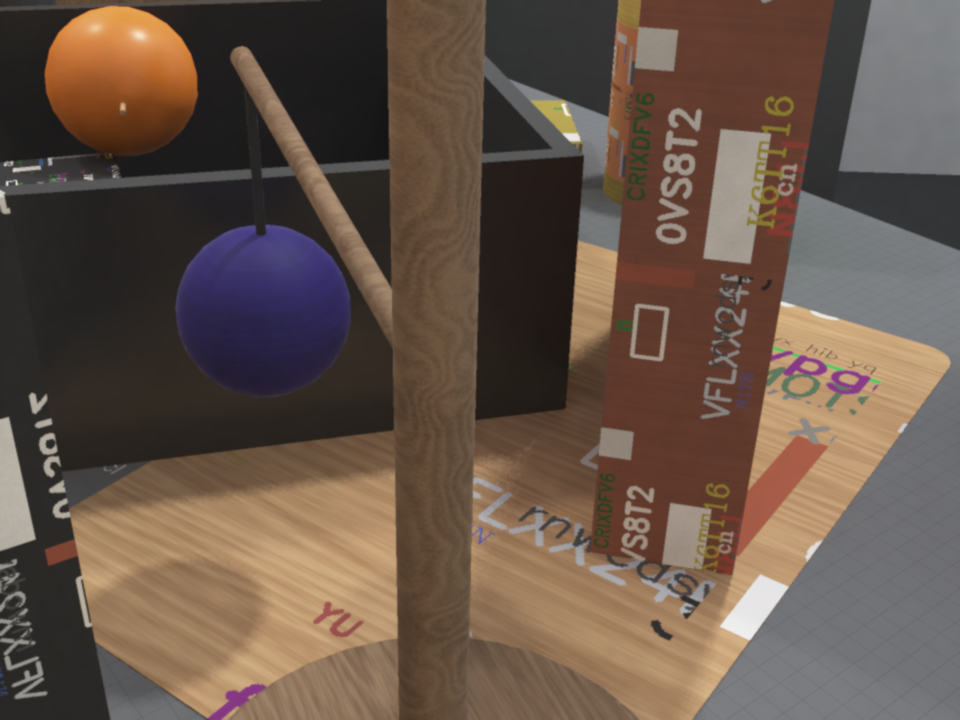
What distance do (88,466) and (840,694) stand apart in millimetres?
300

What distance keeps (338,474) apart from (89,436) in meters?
0.101

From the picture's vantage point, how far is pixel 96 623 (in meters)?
0.384

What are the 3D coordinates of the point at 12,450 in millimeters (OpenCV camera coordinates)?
(-77, 15, 185)

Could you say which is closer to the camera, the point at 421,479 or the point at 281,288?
the point at 421,479

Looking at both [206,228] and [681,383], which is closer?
[681,383]

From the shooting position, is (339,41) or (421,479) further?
(339,41)

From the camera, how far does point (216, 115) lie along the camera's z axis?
2.278 ft

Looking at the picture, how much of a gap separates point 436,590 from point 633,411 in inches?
6.04

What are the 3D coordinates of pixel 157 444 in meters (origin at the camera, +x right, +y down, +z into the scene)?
(-0.133, 0.035, 0.464)

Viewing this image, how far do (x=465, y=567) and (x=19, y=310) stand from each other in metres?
0.118

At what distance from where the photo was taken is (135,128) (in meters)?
0.541

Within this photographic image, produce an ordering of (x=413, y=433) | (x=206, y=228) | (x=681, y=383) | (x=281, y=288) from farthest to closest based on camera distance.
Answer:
(x=206, y=228), (x=681, y=383), (x=281, y=288), (x=413, y=433)

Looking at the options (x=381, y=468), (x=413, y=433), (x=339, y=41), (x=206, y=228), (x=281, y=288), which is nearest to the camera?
(x=413, y=433)

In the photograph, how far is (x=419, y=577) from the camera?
0.823 ft

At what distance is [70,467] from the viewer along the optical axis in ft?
1.506

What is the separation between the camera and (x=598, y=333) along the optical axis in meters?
0.573

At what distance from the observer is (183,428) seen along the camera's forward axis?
46.4 centimetres

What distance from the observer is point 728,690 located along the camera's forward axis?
36.6 cm

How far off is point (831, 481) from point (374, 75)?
395 millimetres

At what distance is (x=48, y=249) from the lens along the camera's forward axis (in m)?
0.413

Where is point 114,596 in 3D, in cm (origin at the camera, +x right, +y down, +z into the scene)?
(-12.9, 8.3, 39.6)

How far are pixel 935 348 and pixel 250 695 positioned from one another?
0.385 meters
